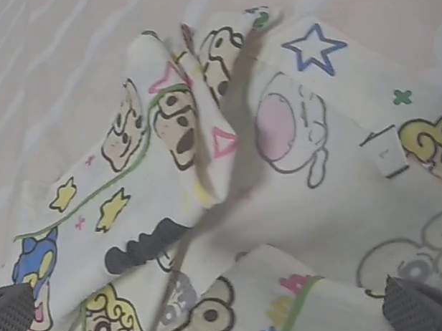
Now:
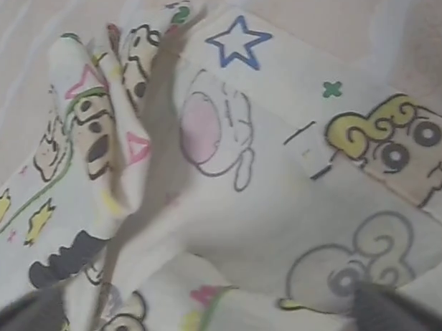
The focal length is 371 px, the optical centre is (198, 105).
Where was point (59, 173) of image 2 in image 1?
[131, 164]
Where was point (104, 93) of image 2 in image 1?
[187, 89]
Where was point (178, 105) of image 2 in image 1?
[252, 105]
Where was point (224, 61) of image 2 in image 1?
[302, 65]
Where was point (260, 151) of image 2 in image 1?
[333, 151]
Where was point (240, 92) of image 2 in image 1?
[316, 95]
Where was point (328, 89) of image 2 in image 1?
[398, 96]
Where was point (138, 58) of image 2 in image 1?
[221, 58]
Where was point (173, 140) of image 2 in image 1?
[248, 137]
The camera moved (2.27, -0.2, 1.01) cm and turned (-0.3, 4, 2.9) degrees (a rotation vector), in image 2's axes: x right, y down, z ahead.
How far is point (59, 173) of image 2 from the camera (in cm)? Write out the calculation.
Same point in image 1: (131, 164)
Lens distortion: too large to triangulate
Depth by eye ≈ 17.7 cm
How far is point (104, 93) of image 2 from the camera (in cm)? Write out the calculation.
Same point in image 1: (187, 89)
Lens distortion: small
Without the rotation = (187, 89) rotated by (0.3, -4, -2.9) degrees = (160, 88)
Shift in x = 160 − 104 = 56 px
Pixels from centre = 160 − 198 = -38 px
Depth = (focal length × move right − pixels from centre × move ahead) / shift = (371 × 2.27 − (-38) × 1.01) / 56 = (842.17 − (-38.38)) / 56 = 880.55 / 56 = 15.7 cm
